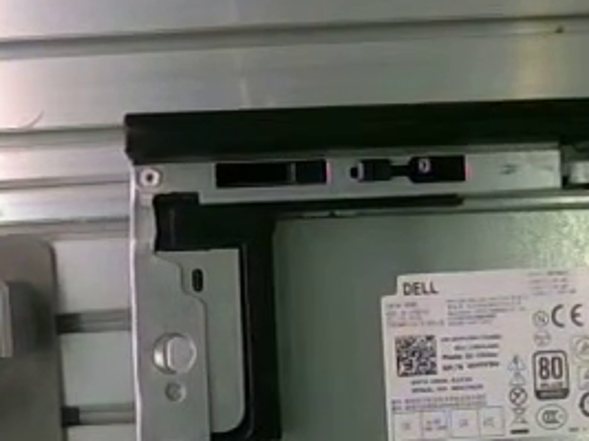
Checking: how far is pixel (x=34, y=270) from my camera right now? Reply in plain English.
Approximately 36.1cm.

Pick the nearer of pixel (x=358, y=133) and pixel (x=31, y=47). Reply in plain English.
Closer: pixel (x=358, y=133)

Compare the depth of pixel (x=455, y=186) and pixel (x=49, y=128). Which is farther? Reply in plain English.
That's pixel (x=49, y=128).

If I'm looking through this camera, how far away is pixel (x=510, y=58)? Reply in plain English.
Its depth is about 39.5cm.

